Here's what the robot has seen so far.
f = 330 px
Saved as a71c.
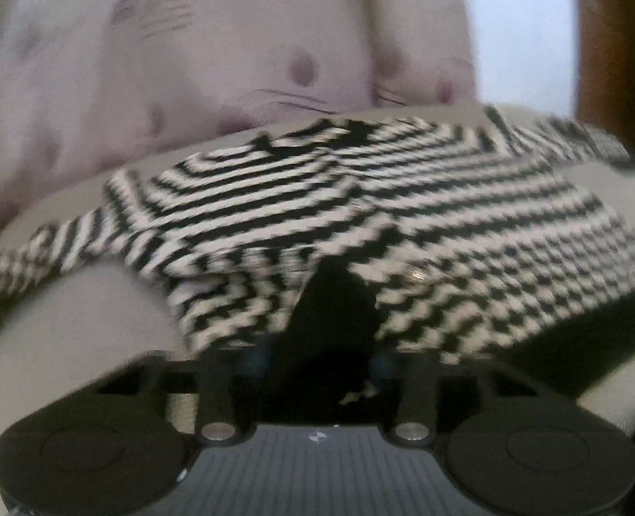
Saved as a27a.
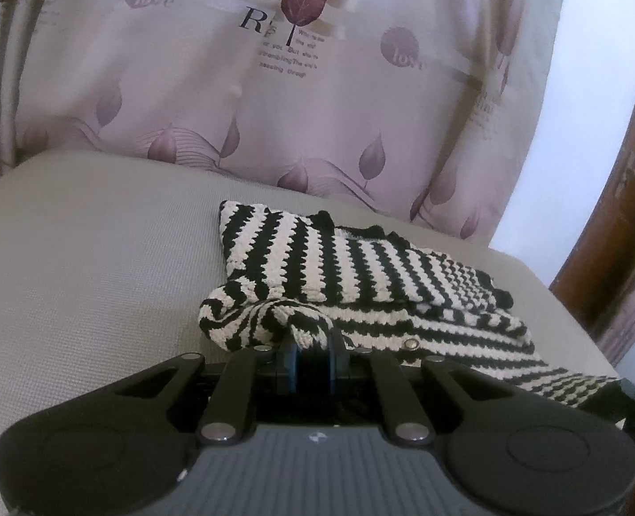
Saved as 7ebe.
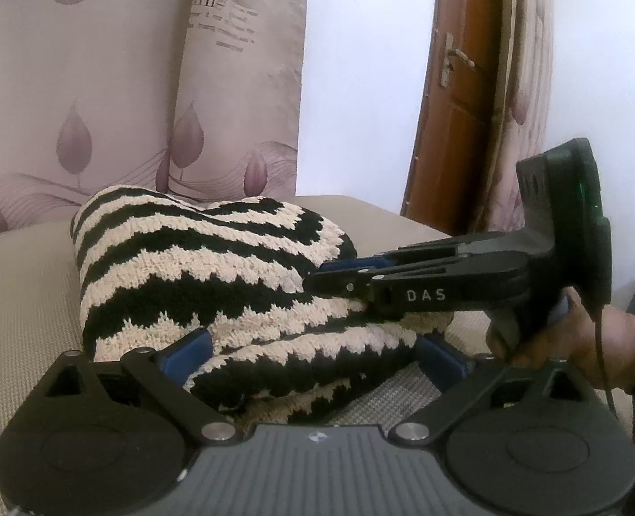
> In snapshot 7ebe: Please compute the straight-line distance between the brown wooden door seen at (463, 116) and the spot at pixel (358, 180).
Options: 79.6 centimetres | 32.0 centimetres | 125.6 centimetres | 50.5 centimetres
50.5 centimetres
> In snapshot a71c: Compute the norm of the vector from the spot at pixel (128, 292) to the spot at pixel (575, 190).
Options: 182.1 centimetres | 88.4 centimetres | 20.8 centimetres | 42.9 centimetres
42.9 centimetres
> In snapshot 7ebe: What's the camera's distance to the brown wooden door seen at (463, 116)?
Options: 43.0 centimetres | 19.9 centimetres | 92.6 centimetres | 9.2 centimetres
92.6 centimetres
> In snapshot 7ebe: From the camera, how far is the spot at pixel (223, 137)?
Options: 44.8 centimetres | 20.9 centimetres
44.8 centimetres
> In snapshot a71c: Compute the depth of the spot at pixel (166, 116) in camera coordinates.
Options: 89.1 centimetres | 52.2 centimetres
52.2 centimetres
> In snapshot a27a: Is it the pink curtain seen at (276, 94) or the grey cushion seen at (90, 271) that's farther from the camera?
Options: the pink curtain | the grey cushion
the pink curtain
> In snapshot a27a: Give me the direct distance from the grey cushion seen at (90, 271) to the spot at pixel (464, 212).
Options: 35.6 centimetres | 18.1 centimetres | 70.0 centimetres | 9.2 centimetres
70.0 centimetres
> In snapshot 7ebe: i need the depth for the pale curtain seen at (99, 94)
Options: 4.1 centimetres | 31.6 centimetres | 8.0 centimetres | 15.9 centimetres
31.6 centimetres
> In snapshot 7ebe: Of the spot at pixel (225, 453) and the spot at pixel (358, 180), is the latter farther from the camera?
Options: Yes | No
Yes
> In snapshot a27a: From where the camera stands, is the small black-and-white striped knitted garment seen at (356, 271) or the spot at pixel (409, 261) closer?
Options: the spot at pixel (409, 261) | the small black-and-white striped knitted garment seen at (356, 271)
the small black-and-white striped knitted garment seen at (356, 271)
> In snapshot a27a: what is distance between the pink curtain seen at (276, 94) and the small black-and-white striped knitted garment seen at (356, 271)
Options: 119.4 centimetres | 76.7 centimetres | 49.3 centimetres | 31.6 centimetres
31.6 centimetres
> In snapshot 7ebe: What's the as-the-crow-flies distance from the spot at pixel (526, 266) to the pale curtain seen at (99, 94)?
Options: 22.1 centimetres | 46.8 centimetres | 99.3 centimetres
46.8 centimetres
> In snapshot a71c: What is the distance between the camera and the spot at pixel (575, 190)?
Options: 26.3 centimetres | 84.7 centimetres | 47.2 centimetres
26.3 centimetres
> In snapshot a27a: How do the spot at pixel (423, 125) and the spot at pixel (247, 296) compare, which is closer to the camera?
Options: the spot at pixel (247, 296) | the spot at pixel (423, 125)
the spot at pixel (247, 296)
